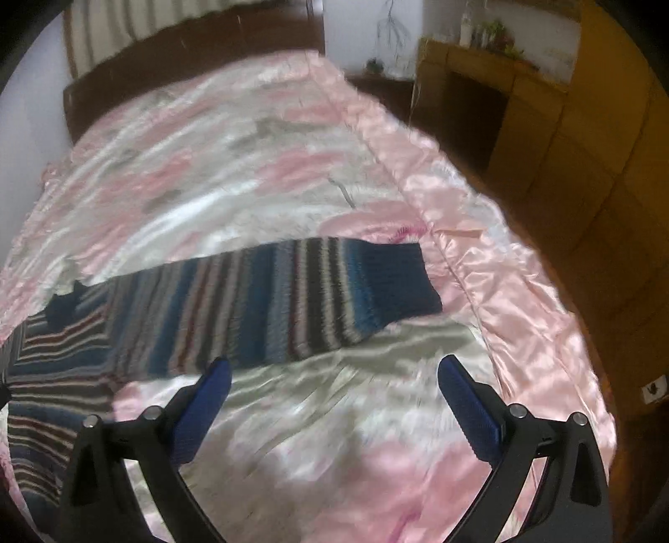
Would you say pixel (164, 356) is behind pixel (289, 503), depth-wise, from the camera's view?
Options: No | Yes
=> Yes
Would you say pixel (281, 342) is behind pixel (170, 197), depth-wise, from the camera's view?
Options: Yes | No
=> No
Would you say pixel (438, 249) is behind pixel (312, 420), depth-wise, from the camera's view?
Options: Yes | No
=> Yes
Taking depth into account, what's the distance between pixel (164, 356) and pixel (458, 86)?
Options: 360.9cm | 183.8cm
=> 183.8cm
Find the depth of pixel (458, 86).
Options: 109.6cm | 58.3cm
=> 109.6cm
